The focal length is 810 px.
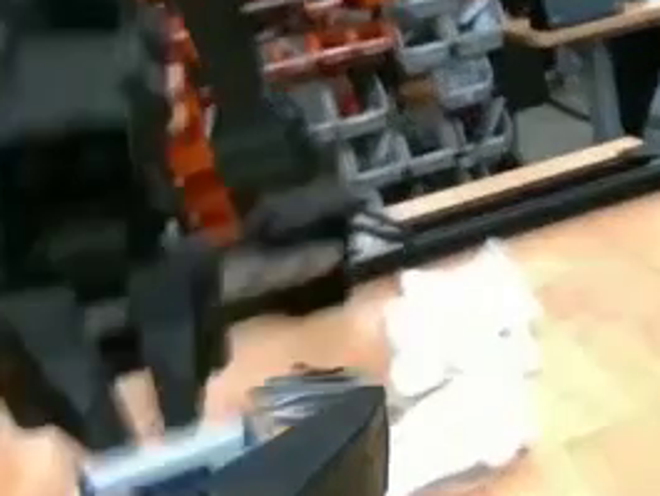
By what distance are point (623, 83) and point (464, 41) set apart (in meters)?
0.720

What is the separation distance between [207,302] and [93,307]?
0.117 ft

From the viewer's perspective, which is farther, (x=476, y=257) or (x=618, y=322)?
(x=476, y=257)

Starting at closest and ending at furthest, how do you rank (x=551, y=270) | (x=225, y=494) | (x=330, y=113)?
(x=225, y=494)
(x=551, y=270)
(x=330, y=113)

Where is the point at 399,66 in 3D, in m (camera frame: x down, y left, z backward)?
(-0.513, -0.206, -2.310)

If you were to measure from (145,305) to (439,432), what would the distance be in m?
0.245

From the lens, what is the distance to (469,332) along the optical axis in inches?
22.77

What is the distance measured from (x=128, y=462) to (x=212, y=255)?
74mm

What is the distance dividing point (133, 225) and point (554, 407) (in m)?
0.279

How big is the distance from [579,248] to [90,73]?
0.481 m

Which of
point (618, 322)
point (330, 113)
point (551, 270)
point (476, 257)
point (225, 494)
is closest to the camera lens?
point (225, 494)

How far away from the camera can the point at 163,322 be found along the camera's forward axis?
279 millimetres

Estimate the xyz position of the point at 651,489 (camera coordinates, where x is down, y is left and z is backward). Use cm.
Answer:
(12.0, -15.8, -37.2)

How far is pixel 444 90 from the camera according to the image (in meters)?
2.315

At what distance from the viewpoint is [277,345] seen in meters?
0.659

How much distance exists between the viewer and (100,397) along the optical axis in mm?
263

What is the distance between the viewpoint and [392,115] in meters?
2.367

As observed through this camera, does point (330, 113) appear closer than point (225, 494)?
No

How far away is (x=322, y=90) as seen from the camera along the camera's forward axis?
92.79 inches

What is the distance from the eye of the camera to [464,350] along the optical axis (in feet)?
1.830

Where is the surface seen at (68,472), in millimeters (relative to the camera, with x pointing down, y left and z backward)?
(148, 167, -571)

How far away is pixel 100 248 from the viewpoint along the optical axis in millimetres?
289
